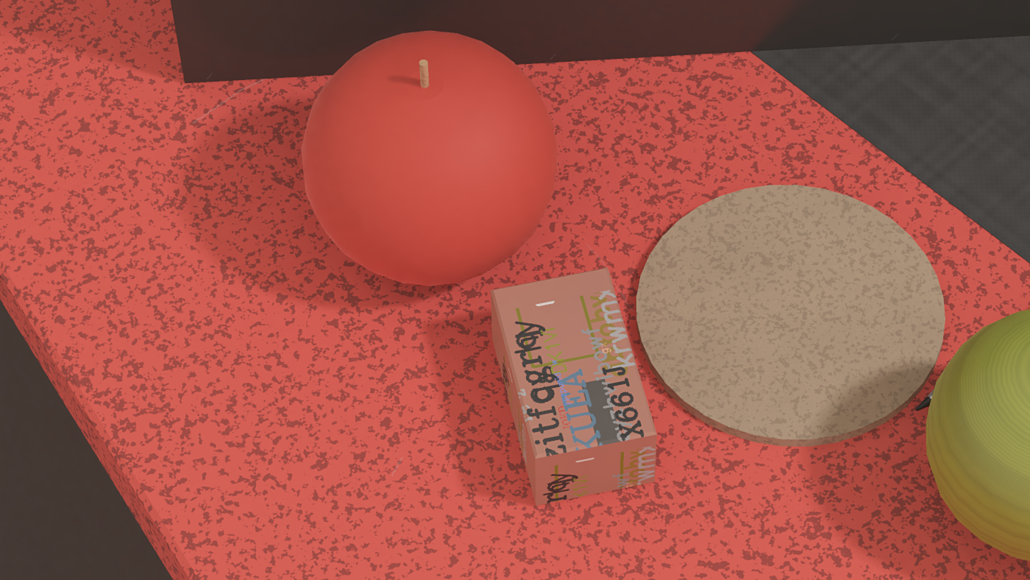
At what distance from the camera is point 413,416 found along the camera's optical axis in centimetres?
88.1

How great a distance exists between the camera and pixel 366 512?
0.863m

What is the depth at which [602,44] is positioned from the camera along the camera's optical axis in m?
0.951

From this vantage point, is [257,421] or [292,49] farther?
[292,49]

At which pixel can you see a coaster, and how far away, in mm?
(790, 315), 895 mm

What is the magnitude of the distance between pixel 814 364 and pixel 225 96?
21.4cm

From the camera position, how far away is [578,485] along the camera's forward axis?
2.816 ft

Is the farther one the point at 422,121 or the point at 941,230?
the point at 941,230

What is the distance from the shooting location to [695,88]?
951 millimetres

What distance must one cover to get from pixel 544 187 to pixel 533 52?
88 mm

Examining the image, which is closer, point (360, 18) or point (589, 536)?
point (589, 536)

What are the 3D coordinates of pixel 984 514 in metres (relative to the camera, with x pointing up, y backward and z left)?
(-0.062, -0.815, -0.130)

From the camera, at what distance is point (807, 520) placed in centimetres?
85.9

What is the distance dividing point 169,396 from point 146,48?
0.448 ft

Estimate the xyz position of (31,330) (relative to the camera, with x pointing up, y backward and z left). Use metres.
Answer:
(-0.012, -0.911, 0.150)

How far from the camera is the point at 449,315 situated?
2.960ft

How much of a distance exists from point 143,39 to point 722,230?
204mm

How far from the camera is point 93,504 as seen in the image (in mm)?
1610
